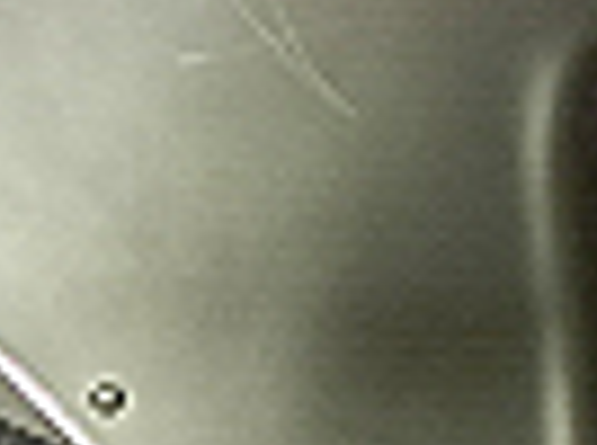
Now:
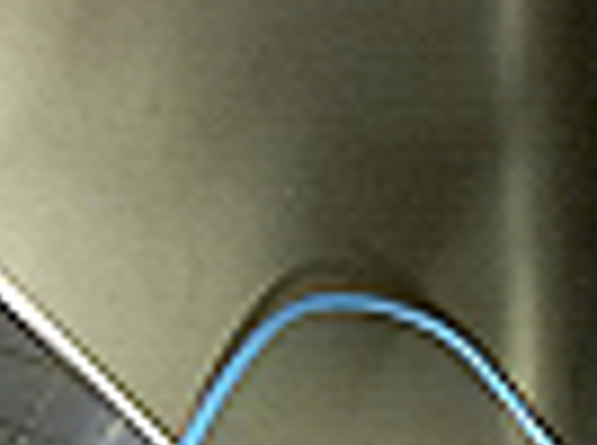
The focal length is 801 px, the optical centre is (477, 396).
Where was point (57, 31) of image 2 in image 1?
[194, 307]
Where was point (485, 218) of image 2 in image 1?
[527, 421]
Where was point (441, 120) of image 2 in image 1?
[488, 347]
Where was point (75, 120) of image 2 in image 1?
[204, 371]
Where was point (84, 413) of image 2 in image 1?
out of view
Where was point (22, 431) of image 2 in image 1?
out of view
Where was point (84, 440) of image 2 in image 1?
out of view
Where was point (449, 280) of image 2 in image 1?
out of view
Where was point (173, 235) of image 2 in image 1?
out of view
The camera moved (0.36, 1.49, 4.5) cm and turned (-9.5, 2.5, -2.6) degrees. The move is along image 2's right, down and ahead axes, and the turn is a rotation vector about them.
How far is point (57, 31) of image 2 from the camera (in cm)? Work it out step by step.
Same point in image 1: (194, 307)
Lens distortion: small
With the camera's turn undone = (194, 307) rotated by (9.5, -2.5, 2.6) degrees = (151, 152)
Disparity in y = 152 - 31 = 121 px
Pixels from centre = 152 - 396 = -244 px
Depth = (focal length * move down - pixels from centre * move ahead) / disparity = (801 * 1.49 - (-244) * 4.5) / 121 = (1193.49 - (-1098)) / 121 = 2291.49 / 121 = 18.9 cm
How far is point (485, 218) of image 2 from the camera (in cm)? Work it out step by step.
Same point in image 1: (527, 421)
Lens distortion: small
With the camera's turn undone = (527, 421) rotated by (9.5, -2.5, 2.6) degrees = (494, 289)
Disparity in y = 289 - 218 = 71 px
Pixels from centre = 289 - 396 = -107 px
Depth = (focal length * move down - pixels from centre * move ahead) / disparity = (801 * 1.49 - (-107) * 4.5) / 71 = (1193.49 - (-481.5)) / 71 = 1674.99 / 71 = 23.6 cm
